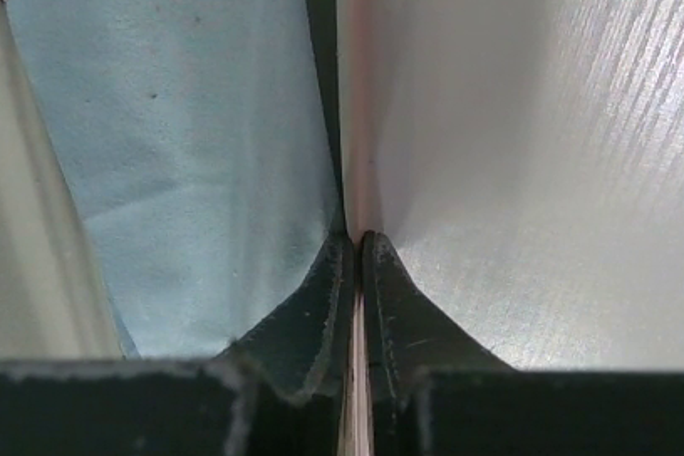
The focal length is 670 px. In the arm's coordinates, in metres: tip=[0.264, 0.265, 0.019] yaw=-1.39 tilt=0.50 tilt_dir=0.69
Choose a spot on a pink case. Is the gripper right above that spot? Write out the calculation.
Pink case: pixel (352, 19)
Where the gripper would land: (354, 224)
Offset right in the image: about 0.001 m
Offset up in the image: about 0.049 m
Image right, in the arm's axes = (cos(yaw), sin(yaw)) = (cos(-1.39), sin(-1.39)) = (0.180, -0.984)
Image up, in the arm's axes = (-sin(yaw), cos(yaw)) = (0.984, 0.180)
Move = offset right * image right + offset up * image up = 0.001 * (0.180, -0.984) + 0.049 * (0.984, 0.180) = (0.048, 0.008) m
New position = tip + move = (0.264, 0.265) + (0.048, 0.008) = (0.312, 0.273) m
Length of the move = sqrt(0.048^2 + 0.008^2) = 0.049 m
Lined up (within 0.02 m)? 0.049 >= 0.02, so no
